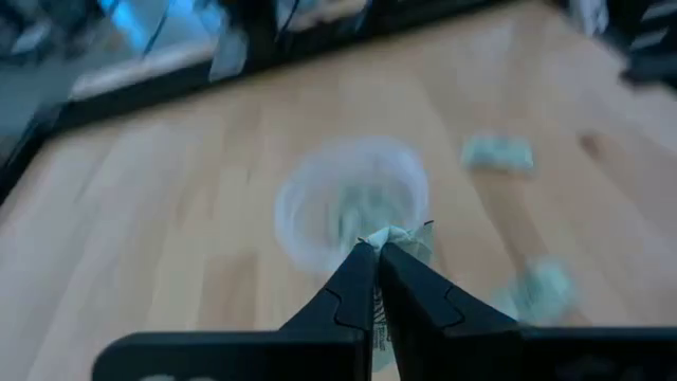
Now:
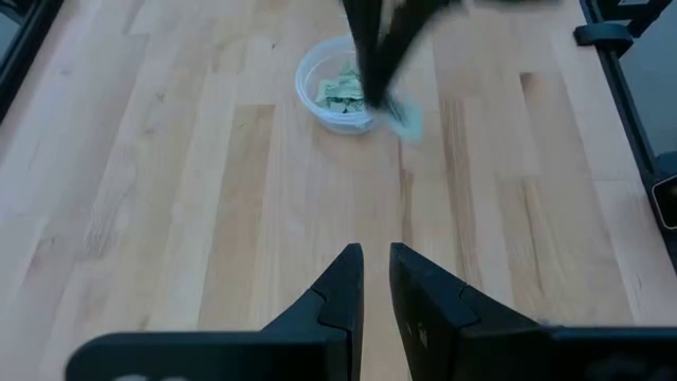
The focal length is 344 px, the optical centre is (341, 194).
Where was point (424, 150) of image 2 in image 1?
[489, 275]
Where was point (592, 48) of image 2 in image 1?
[652, 86]
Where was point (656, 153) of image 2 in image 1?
out of view
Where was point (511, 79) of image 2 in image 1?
[567, 147]
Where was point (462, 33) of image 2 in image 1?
[477, 109]
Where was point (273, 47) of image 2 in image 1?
[249, 177]
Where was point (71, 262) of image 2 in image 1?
out of view
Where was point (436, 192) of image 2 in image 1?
hidden
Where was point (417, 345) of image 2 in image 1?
on the gripper
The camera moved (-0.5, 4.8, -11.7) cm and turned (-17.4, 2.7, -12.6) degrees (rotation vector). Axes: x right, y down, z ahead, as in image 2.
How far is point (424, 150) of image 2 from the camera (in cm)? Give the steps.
Match in image 1: (489, 275)
Lens distortion: small
Corrected for the turn = (489, 275) rotated by (17.4, -2.7, 12.6) degrees = (456, 196)
Disparity in y = 196 - 150 = 46 px
Pixels from centre = 196 - 194 = 2 px
Depth = (focal length * move down - pixels from centre * move ahead) / disparity = (344 * 4.8 - 2 * (-11.7)) / 46 = (1651.2 - (-23.4)) / 46 = 1674.6 / 46 = 36.4 cm
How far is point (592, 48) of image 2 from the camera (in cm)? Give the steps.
Match in image 1: (652, 86)
Lens distortion: small
Corrected for the turn = (652, 86) rotated by (17.4, -2.7, 12.6) degrees = (687, 44)
Disparity in x = 687 - 592 = 95 px
Pixels from centre = 687 - 341 = 346 px
Depth = (focal length * move right - pixels from centre * move ahead) / disparity = (344 * (-0.5) - 346 * (-11.7)) / 95 = (-172 - (-4048.2)) / 95 = 3876.2 / 95 = 40.8 cm
